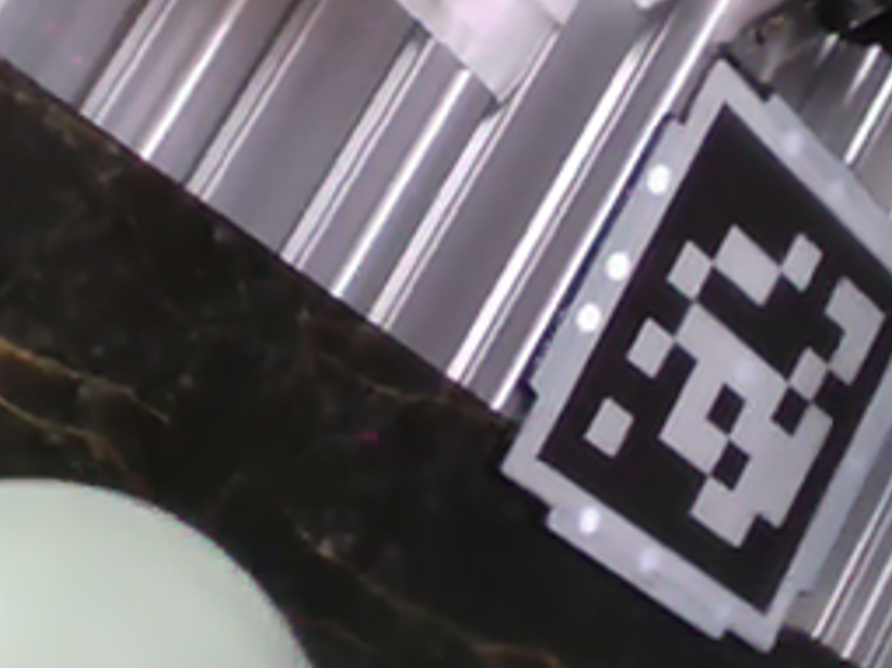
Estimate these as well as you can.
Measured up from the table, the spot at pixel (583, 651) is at 0.0 cm.
